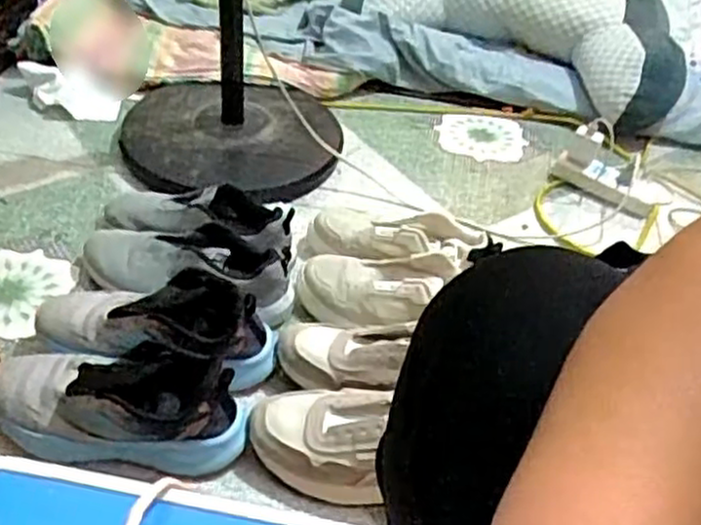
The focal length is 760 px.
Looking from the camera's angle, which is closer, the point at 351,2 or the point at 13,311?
the point at 13,311

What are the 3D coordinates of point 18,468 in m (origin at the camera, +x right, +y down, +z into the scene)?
(-0.141, 0.088, 0.321)

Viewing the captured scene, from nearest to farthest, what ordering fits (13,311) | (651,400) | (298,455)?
(651,400) < (298,455) < (13,311)

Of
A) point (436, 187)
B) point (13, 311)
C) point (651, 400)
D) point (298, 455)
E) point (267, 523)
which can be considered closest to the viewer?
point (651, 400)

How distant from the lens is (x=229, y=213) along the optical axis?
104.1cm

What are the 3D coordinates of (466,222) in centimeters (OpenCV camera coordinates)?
(17.7, -6.1, 115.6)

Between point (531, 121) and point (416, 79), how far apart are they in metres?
0.230

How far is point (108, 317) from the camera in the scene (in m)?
0.871

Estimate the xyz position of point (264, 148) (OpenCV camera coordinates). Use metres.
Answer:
(-0.138, -0.184, 1.218)

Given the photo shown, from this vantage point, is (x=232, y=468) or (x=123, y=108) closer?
(x=232, y=468)

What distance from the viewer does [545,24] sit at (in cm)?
140.1

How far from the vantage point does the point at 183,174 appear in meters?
1.199

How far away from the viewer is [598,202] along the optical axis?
119.4cm

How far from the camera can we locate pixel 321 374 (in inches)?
34.12

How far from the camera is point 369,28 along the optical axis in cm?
139.5

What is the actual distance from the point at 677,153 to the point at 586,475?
1.224 m

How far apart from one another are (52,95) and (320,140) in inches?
20.28

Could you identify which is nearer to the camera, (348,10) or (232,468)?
(232,468)

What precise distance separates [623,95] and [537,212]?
29.9 cm

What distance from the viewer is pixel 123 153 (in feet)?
4.070

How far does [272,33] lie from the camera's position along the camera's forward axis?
1473 mm

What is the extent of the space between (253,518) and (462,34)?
1.252 m

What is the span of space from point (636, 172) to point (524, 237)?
232 mm
